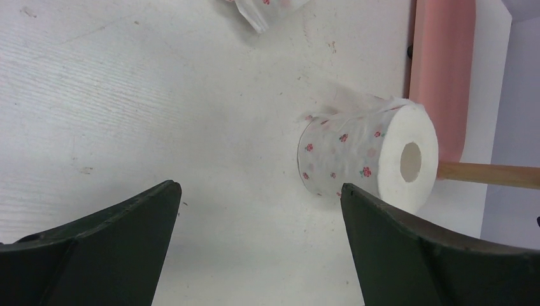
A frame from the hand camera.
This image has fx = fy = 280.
Tell me how much farther the gripper must advance to line up with the white paper towel roll. Report lengths in millimeters. No need to be exact.
86
Should the TCP slide left or right to align with the white paper towel roll?
right
